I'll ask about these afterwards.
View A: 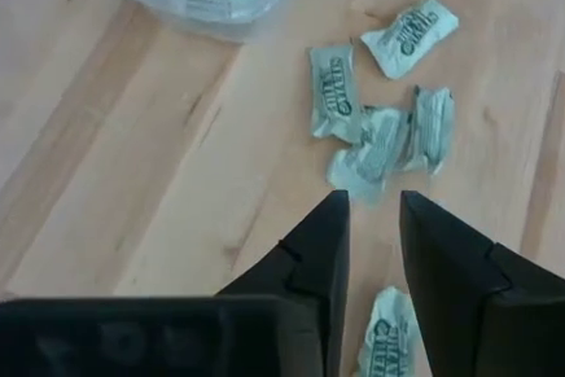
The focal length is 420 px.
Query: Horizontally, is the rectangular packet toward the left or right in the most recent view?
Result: Right.
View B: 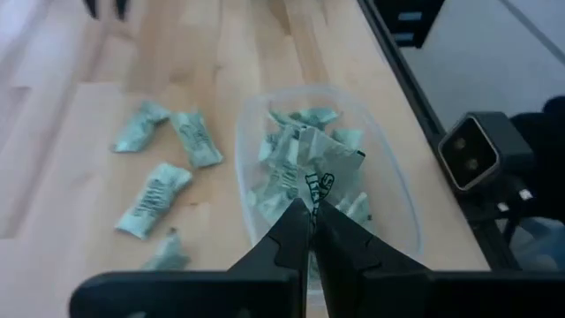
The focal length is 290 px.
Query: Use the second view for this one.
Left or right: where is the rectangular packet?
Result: Left.
